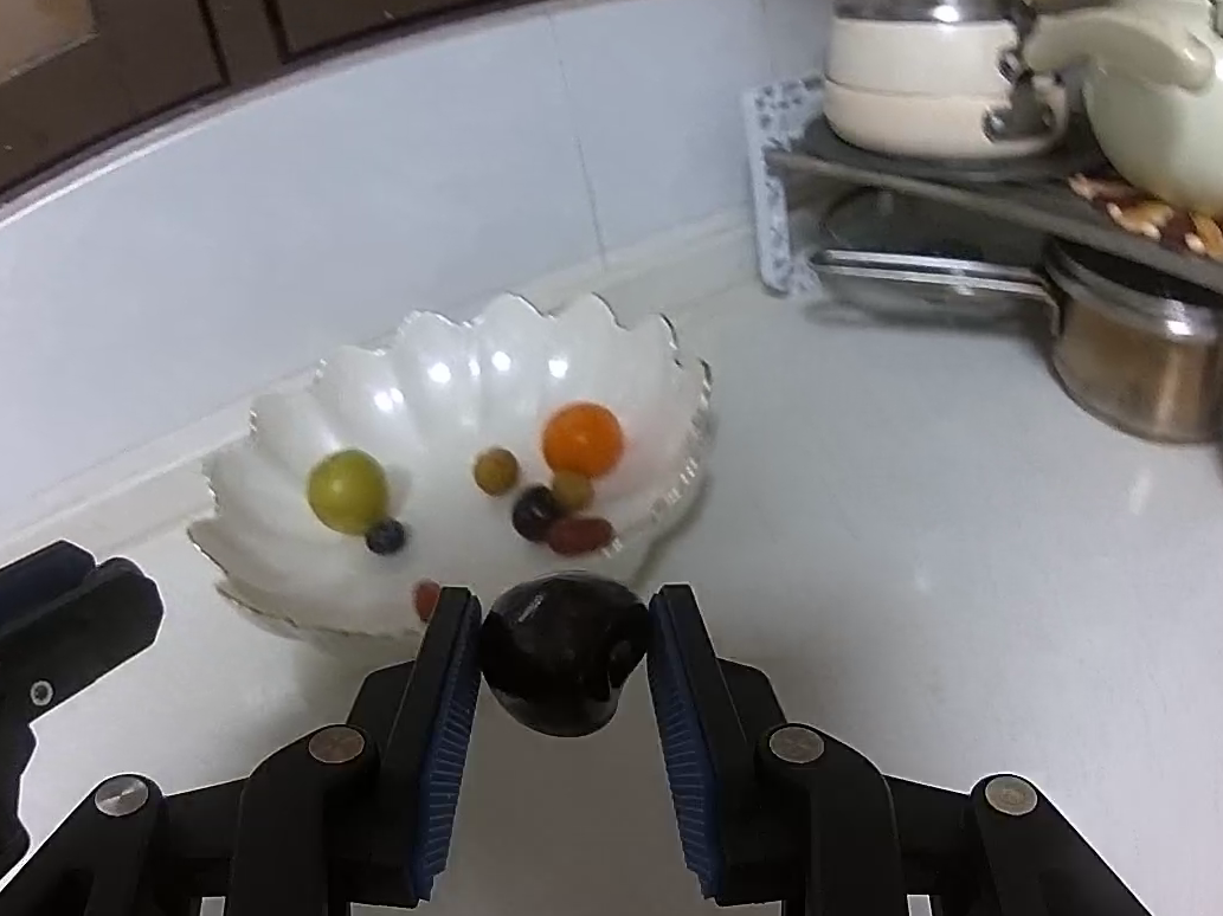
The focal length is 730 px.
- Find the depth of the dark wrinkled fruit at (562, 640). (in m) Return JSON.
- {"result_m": 0.109}
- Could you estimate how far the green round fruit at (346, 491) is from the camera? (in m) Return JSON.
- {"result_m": 0.391}
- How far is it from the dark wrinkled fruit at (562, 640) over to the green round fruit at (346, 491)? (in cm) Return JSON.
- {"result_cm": 30.6}
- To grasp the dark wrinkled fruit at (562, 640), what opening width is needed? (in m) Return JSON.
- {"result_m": 0.025}
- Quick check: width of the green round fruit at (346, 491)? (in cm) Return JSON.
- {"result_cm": 4.6}
